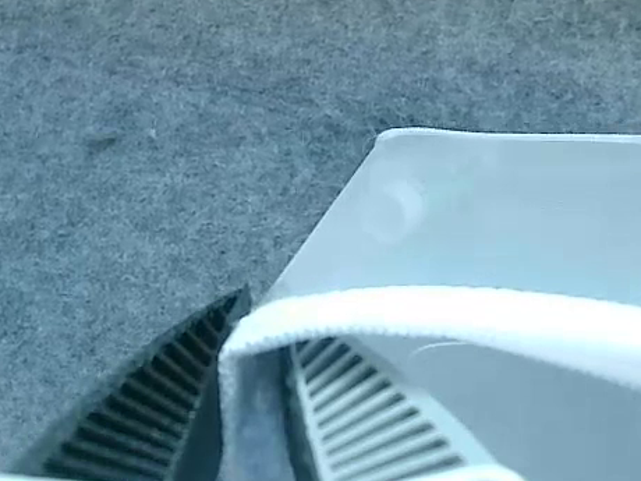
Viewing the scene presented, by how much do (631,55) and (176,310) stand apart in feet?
0.735

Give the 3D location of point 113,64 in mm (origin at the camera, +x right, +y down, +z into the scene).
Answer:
(-96, -81, 282)

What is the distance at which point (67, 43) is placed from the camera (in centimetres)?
28.4

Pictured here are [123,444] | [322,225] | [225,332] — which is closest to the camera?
[123,444]

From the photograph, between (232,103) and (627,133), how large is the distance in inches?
6.66

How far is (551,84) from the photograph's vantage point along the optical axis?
0.915ft

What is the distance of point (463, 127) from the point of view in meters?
0.278

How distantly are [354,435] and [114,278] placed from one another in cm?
20.1

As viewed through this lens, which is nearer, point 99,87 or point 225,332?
point 225,332

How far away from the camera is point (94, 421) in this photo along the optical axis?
8.9 cm

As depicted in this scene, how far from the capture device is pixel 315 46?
0.925 feet

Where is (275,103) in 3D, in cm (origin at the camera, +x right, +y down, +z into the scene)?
(-2.0, -6.1, 27.9)

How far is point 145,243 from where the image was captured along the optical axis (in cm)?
27.2

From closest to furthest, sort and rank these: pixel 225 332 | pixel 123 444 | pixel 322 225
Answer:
pixel 123 444, pixel 225 332, pixel 322 225

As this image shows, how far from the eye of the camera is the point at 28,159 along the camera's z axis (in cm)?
27.7

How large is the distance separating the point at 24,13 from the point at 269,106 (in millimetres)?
129

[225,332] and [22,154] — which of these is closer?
[225,332]

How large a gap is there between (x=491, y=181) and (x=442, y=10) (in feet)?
0.282

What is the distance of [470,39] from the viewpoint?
28.2 centimetres

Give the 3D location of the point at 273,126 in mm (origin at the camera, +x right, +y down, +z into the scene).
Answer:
(-21, -51, 277)

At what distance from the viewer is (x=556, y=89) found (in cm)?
27.9

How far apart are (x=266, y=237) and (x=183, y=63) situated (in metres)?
0.090
